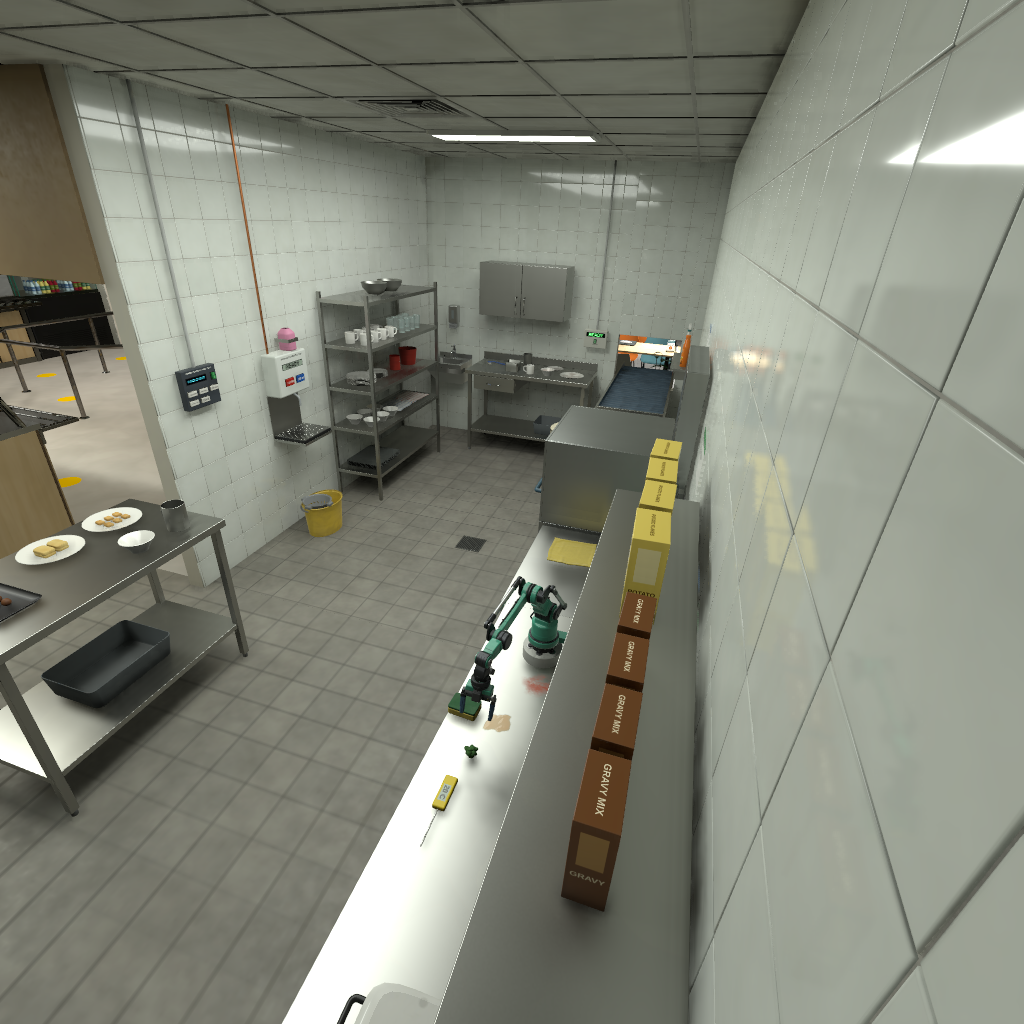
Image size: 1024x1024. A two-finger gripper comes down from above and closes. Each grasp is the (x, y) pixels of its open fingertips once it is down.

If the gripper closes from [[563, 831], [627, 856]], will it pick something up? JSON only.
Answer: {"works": false, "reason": "off_balance"}

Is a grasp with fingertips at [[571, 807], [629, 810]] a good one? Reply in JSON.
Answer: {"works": true}

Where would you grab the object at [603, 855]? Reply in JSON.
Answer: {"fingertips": [[570, 795], [631, 813]]}

